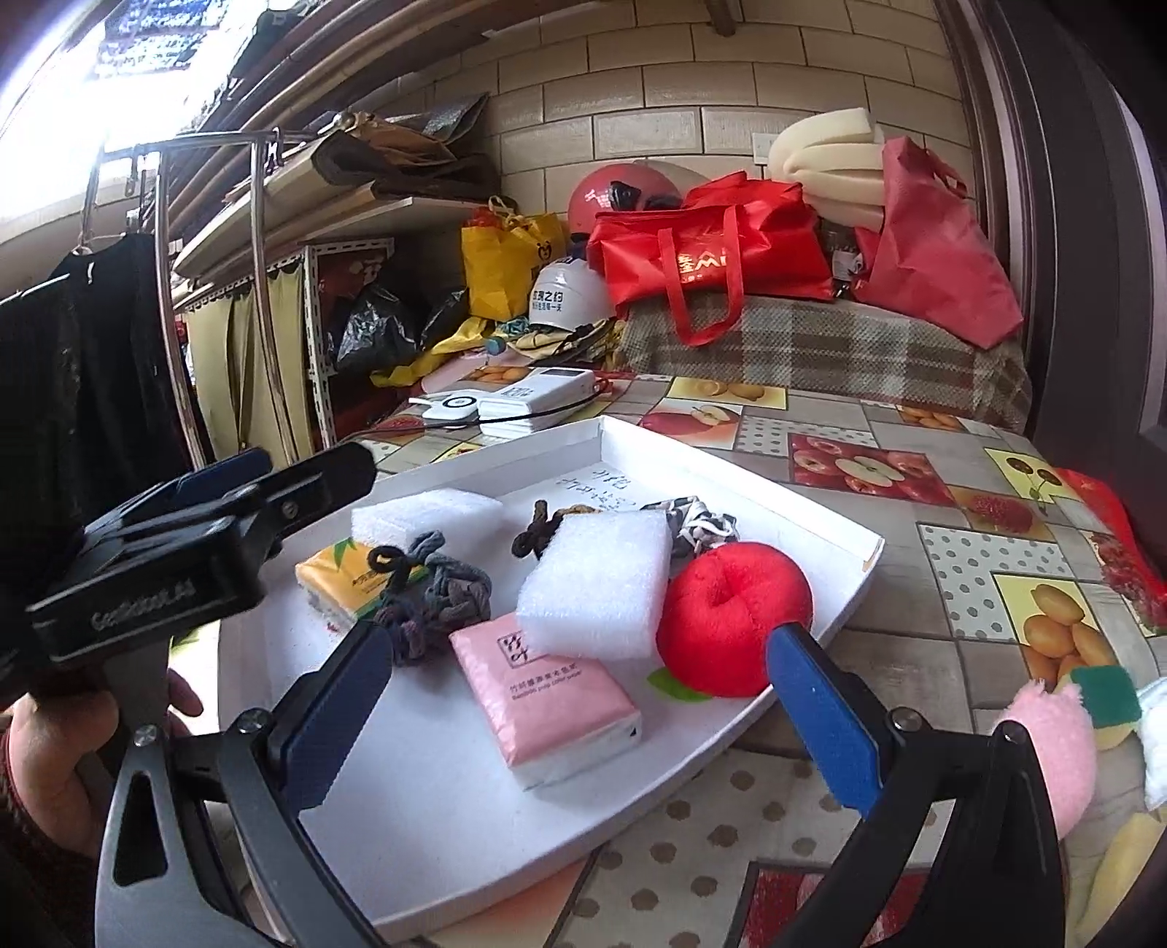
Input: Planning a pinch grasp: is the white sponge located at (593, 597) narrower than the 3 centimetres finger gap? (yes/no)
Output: No.
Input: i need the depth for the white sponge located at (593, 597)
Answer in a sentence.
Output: Its depth is about 16.1 centimetres.
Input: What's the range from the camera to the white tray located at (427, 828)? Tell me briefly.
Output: 12.1 centimetres or so.
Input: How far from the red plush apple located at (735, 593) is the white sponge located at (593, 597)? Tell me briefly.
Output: Somewhere around 5.6 centimetres.
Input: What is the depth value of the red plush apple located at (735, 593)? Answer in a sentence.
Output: It's roughly 16.5 centimetres from the lens.
